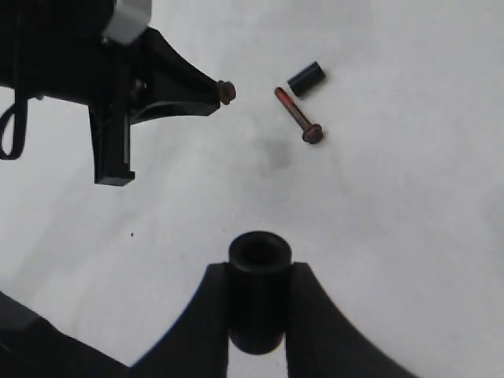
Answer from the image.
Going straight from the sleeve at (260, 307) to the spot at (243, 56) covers 14.2 inches.
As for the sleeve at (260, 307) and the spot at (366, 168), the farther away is the spot at (366, 168).
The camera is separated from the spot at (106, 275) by 16.7 inches.
